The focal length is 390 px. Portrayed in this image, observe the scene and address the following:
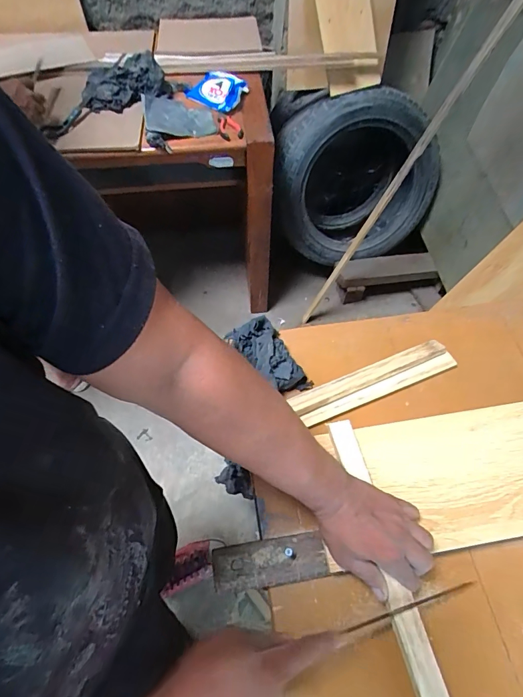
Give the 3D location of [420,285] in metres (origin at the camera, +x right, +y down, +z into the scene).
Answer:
(0.636, -0.253, 1.559)

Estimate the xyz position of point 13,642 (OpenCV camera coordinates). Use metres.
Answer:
(-0.136, 0.161, 0.213)

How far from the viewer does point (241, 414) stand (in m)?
0.301

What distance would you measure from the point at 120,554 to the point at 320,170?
148.4 centimetres

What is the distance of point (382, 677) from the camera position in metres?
0.408

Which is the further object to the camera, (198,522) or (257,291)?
(257,291)

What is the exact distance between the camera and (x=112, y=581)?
0.913 feet

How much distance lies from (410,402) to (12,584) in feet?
1.673

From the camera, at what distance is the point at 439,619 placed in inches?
17.42

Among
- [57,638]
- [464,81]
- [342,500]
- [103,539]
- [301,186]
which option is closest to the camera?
[57,638]

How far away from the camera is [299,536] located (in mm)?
471

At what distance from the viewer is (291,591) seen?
18.05 inches

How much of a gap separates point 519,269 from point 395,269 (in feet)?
1.556

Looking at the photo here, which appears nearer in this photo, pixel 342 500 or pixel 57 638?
pixel 57 638

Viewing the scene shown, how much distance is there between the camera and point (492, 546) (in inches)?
18.59

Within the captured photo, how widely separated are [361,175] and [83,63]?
95.5 cm

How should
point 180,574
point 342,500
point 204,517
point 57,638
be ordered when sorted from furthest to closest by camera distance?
1. point 204,517
2. point 180,574
3. point 342,500
4. point 57,638

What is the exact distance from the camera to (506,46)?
3.769ft

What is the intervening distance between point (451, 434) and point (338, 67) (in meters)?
1.130

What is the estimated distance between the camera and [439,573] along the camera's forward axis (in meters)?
0.462

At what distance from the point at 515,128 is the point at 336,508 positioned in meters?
1.283

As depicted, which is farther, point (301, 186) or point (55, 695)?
point (301, 186)

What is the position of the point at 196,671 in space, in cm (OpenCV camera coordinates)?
(-5.0, 25.2, 30.3)
